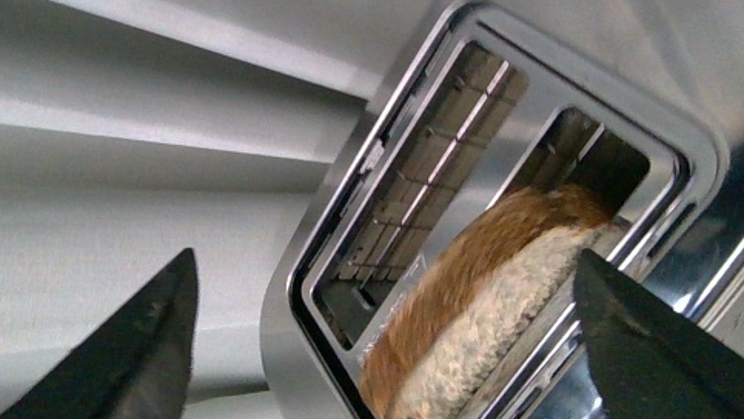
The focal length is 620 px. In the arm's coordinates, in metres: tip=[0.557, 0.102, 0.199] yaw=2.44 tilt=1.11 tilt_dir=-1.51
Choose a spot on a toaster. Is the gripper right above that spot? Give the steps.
Toaster: pixel (592, 57)
Going straight down, the gripper lands at: (694, 259)
Offset right in the picture: about -0.028 m
Offset up in the picture: about 0.064 m
Picture right, in the arm's axes = (cos(yaw), sin(yaw)) = (cos(2.44), sin(2.44)) = (-0.764, 0.645)
Picture up, in the arm's axes = (-sin(yaw), cos(yaw)) = (-0.645, -0.764)
Move = offset right * picture right + offset up * picture up = -0.028 * (-0.764, 0.645) + 0.064 * (-0.645, -0.764) = (-0.020, -0.067) m
New position = tip + move = (0.557, 0.102) + (-0.020, -0.067) = (0.537, 0.035) m
Distance to move = sqrt((-0.020)^2 + (-0.067)^2) = 0.070 m
Lined up (within 0.02 m)? 0.070 >= 0.02, so no
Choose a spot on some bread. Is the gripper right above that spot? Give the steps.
Bread: pixel (479, 296)
Going straight down, the gripper lands at: (694, 259)
Offset right in the picture: about -0.065 m
Offset up in the picture: about -0.014 m
Picture right, in the arm's axes = (cos(yaw), sin(yaw)) = (cos(2.44), sin(2.44)) = (-0.764, 0.645)
Picture up, in the arm's axes = (-sin(yaw), cos(yaw)) = (-0.645, -0.764)
Move = offset right * picture right + offset up * picture up = -0.065 * (-0.764, 0.645) + (-0.014) * (-0.645, -0.764) = (0.059, -0.031) m
New position = tip + move = (0.557, 0.102) + (0.059, -0.031) = (0.616, 0.071) m
Distance to move = sqrt(0.059^2 + (-0.031)^2) = 0.067 m
Lined up (within 0.02 m)? 0.067 >= 0.02, so no
